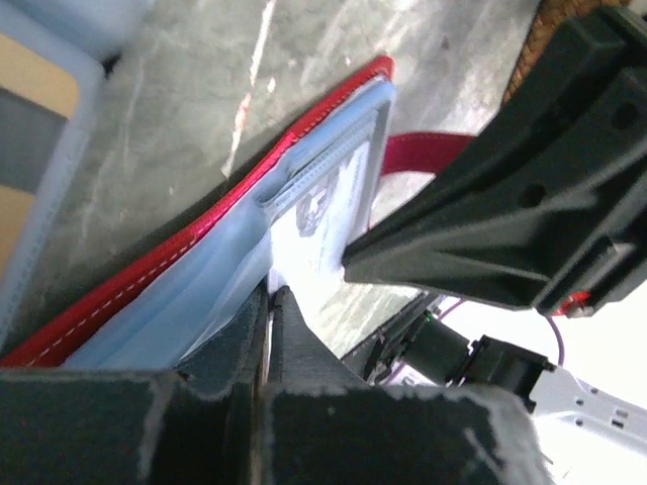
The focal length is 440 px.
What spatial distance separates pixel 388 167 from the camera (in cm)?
19.2

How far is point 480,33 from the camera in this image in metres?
0.230

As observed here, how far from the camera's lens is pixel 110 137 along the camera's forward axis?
8.5cm

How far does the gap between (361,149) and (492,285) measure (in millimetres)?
81

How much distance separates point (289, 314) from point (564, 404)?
1.259ft

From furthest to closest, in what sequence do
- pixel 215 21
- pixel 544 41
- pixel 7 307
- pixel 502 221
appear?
pixel 544 41, pixel 502 221, pixel 215 21, pixel 7 307

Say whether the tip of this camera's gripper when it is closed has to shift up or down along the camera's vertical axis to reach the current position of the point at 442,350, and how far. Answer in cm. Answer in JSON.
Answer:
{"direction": "down", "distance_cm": 9.7}

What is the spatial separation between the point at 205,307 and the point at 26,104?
0.243ft

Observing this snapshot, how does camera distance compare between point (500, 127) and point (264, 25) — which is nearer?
point (264, 25)

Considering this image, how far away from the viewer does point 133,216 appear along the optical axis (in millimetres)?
100

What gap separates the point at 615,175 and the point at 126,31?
137mm

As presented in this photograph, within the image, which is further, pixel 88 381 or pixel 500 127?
pixel 500 127

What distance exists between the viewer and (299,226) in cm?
14.9

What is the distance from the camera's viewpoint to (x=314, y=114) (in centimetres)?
13.5

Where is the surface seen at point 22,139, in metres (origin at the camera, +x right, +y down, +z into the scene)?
(-0.043, -0.015, 0.059)

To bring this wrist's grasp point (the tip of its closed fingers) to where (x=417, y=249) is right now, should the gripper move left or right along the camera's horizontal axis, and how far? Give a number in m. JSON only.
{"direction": "right", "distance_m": 0.053}

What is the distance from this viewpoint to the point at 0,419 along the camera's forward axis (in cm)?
3.0

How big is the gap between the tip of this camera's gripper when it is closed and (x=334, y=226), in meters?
0.038

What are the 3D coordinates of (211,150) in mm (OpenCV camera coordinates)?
(-29, -24, 110)

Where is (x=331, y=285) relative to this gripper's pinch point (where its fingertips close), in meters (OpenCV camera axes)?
(0.020, 0.001, 0.049)

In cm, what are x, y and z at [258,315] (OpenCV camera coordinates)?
(-1.7, 1.9, 11.2)

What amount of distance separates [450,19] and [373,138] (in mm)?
72

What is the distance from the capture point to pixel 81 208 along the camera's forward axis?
87 millimetres

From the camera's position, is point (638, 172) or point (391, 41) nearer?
point (638, 172)

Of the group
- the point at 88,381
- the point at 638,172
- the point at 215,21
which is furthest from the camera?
the point at 638,172

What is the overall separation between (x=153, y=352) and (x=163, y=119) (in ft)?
0.195

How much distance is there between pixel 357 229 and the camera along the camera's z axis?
18.9cm
